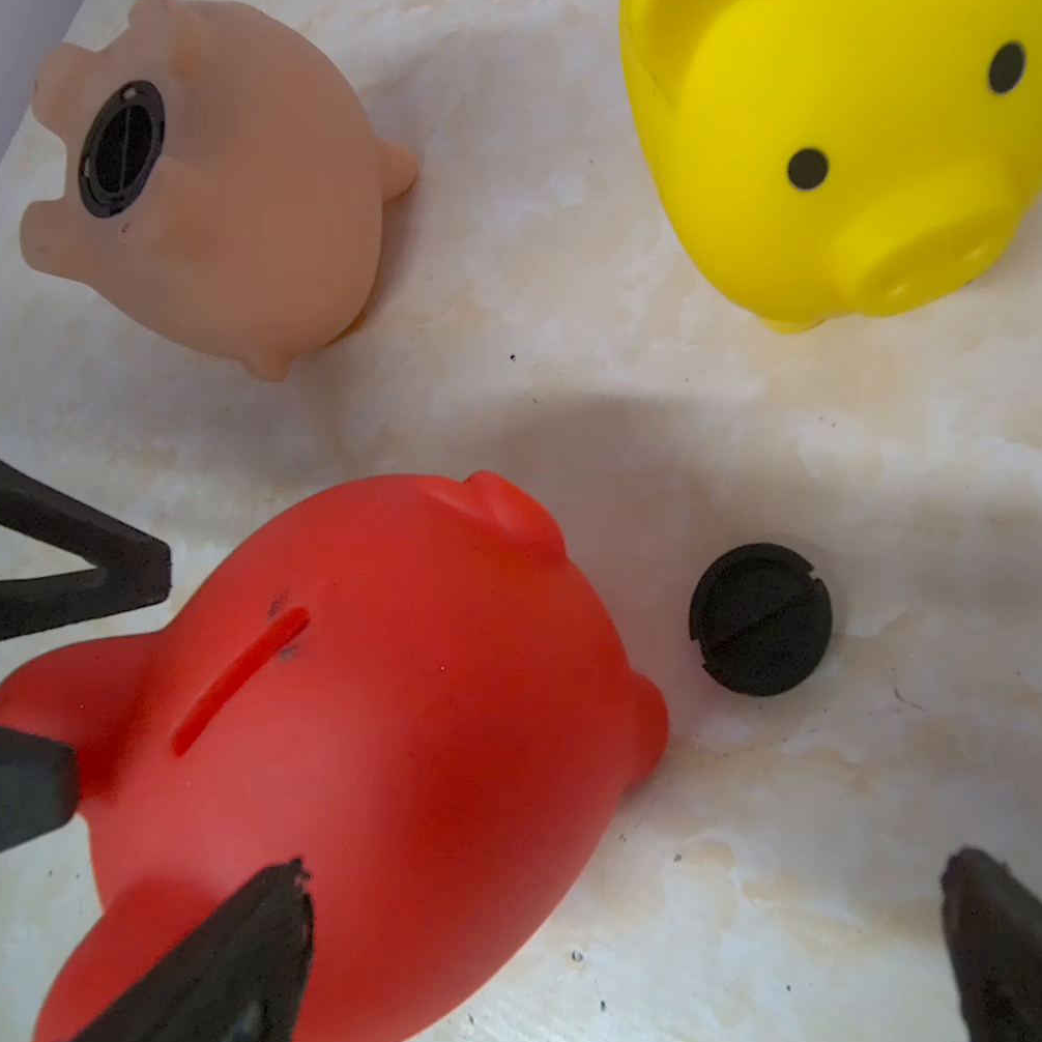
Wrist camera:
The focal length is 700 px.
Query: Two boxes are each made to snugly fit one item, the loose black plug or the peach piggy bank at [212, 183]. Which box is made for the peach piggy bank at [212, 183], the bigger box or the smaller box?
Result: The bigger box
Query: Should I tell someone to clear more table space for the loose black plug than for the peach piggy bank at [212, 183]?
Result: No
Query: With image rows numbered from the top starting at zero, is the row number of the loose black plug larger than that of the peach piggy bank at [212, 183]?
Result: Yes
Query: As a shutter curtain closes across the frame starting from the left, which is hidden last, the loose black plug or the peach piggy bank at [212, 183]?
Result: The loose black plug
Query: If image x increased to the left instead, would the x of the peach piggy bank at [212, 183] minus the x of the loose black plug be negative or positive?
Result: Positive
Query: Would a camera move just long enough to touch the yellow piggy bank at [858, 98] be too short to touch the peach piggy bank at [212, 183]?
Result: Yes
